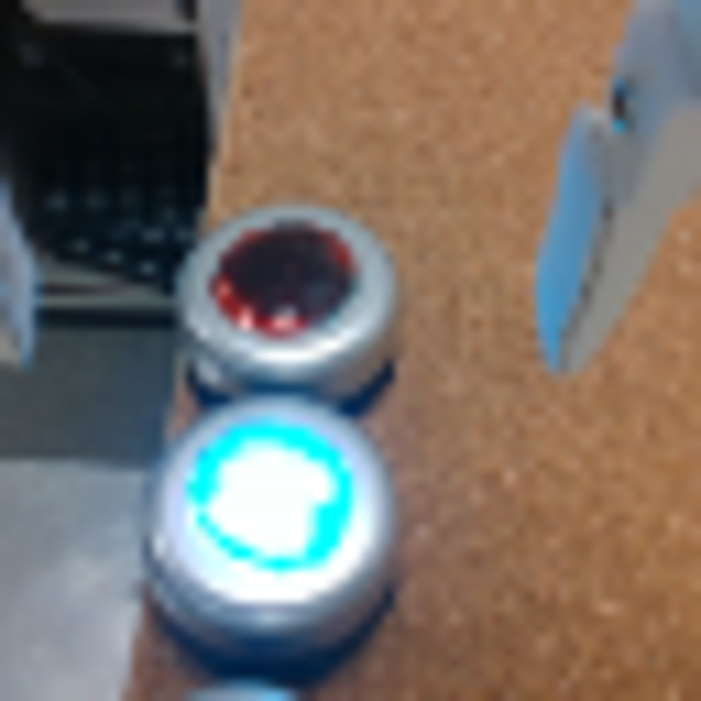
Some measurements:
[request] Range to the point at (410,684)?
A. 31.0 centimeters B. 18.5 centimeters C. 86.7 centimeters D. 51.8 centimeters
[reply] A
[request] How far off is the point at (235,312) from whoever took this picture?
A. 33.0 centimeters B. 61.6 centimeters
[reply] A
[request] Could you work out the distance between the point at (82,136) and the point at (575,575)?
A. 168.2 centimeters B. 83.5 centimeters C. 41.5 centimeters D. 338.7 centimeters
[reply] A
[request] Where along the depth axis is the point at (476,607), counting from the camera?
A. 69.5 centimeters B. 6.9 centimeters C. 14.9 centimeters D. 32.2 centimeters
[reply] D
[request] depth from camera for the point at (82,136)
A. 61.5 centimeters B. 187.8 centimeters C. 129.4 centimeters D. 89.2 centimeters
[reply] B
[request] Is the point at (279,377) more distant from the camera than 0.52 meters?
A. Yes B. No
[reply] B
